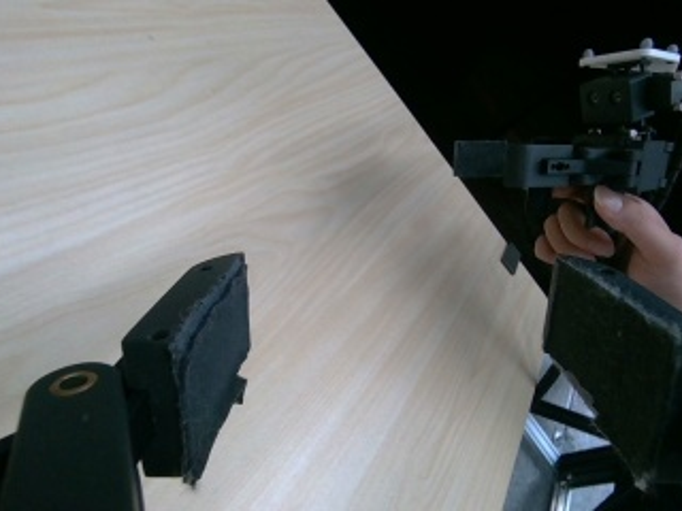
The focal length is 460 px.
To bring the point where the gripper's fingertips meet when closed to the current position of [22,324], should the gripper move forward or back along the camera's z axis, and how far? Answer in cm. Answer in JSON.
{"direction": "forward", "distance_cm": 7.6}

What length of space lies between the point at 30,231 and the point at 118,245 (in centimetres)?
3.6

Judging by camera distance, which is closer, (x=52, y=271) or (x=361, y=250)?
(x=52, y=271)

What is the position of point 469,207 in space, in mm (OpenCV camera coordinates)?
(137, -51, 487)

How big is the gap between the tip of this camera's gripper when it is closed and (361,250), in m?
0.230

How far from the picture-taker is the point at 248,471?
21.8 cm

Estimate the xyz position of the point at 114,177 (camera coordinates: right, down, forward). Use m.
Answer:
(-0.117, -0.040, 0.243)

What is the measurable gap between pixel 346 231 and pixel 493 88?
2.898 feet

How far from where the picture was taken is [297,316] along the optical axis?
0.278 m

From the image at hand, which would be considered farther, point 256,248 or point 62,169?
point 256,248

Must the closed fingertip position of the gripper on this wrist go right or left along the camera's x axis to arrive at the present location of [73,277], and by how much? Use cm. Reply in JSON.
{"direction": "left", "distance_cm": 13.2}

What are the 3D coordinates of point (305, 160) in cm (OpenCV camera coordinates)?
(-2.6, -7.1, 34.8)

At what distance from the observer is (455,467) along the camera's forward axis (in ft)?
0.993

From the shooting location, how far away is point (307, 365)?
26.6cm

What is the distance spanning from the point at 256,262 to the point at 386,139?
0.723 ft

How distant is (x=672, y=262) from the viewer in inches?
11.47

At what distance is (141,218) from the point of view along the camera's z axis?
0.795ft

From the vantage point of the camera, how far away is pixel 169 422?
0.066 m

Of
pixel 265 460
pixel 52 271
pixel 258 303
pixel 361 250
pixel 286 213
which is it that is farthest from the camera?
pixel 361 250

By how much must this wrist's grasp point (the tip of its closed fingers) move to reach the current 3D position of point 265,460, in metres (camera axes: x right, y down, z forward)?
(-0.050, 0.092, 0.112)

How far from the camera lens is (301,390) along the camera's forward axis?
10.08 inches

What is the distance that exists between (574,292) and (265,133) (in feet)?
0.940

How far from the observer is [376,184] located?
39.4 centimetres

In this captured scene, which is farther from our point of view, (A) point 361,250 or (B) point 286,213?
(A) point 361,250

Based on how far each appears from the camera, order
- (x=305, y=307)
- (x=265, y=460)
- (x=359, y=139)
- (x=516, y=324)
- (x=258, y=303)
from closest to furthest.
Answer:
(x=265, y=460) → (x=258, y=303) → (x=305, y=307) → (x=359, y=139) → (x=516, y=324)

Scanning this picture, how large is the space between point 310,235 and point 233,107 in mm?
104

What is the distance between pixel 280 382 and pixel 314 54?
30.6 cm
